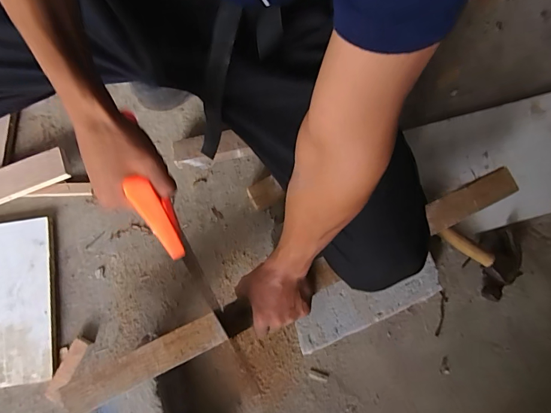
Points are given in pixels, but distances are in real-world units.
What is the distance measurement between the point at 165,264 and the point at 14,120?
0.400 metres

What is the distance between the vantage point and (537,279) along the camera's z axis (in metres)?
0.643

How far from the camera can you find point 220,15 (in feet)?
1.263

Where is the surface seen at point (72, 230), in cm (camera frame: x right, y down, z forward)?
(-37.0, 4.4, 65.0)

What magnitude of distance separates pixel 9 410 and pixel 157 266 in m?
0.325

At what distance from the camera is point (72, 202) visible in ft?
2.152

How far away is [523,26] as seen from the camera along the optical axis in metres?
0.758

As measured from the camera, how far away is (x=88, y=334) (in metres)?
0.612

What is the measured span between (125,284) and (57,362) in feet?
0.522

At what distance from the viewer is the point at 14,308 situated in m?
0.606

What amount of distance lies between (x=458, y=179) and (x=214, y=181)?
0.443 meters

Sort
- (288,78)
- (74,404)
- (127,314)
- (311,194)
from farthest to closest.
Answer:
1. (127,314)
2. (74,404)
3. (288,78)
4. (311,194)

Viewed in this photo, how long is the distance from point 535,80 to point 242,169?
0.597m

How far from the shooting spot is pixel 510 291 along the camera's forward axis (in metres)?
0.624

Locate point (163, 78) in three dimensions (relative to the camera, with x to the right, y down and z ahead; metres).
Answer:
(-0.133, -0.152, 0.423)

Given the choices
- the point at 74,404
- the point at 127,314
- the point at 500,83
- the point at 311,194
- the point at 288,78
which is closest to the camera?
the point at 311,194

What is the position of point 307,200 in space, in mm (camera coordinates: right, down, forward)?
(30, -6, 339)

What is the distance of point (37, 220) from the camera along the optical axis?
2.072 feet

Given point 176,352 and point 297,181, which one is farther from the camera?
point 176,352

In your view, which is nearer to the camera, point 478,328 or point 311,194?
point 311,194

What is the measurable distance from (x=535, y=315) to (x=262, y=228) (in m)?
0.503

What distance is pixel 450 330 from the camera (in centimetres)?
62.2

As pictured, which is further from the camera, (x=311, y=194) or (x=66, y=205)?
(x=66, y=205)
